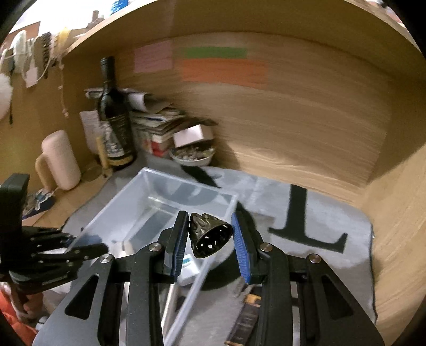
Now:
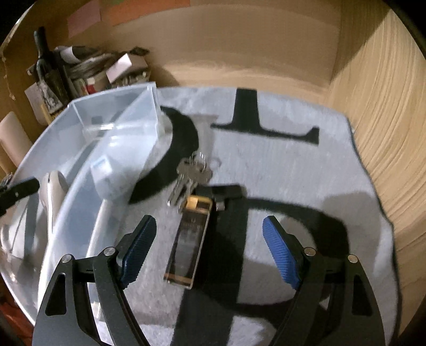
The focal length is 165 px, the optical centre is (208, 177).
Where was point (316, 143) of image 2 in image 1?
[342, 249]
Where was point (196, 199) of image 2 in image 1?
[254, 296]
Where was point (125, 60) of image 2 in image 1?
[196, 130]
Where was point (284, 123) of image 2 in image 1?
[323, 230]
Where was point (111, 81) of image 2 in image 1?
[177, 146]
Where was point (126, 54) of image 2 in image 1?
[199, 126]
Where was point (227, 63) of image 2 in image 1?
[286, 157]
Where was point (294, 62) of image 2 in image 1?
[342, 165]
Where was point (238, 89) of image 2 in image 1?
[292, 187]
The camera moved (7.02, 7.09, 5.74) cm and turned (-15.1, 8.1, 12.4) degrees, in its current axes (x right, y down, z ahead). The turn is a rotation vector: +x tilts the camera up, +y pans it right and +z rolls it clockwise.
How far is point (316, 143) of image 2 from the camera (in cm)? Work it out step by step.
Same point in image 1: (342, 249)
Lens distortion: too large to triangulate
Depth ≈ 20.1 cm
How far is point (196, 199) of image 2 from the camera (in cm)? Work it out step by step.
Same point in image 1: (254, 296)
Lens distortion: too large to triangulate
Depth ≈ 14.5 cm
